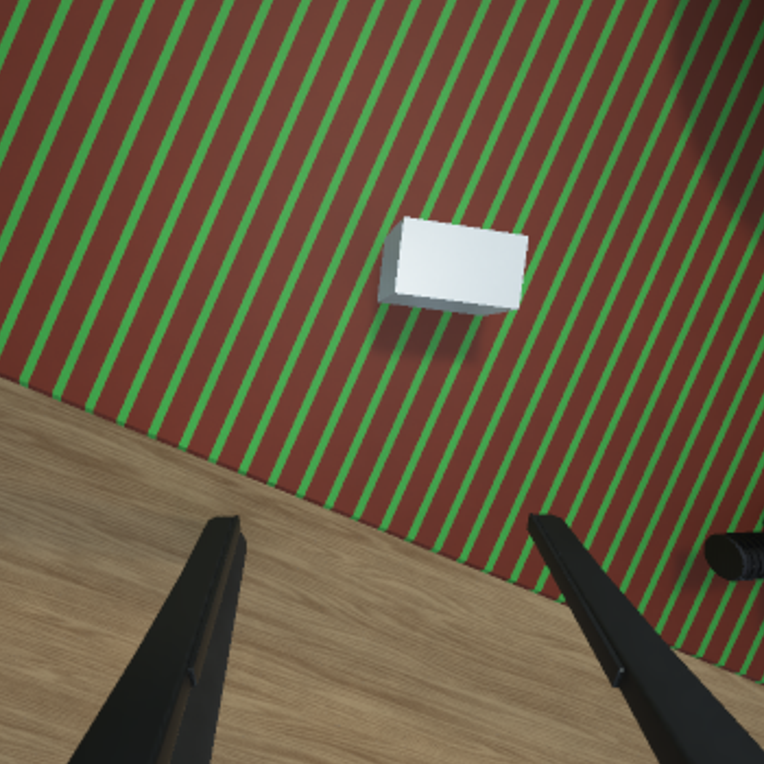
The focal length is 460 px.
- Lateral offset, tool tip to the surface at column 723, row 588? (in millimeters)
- For the surface at column 723, row 588: 143 mm right.
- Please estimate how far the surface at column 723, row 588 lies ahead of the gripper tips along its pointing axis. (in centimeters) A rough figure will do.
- Close to 5 cm.
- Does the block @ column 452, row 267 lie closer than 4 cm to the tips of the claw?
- no
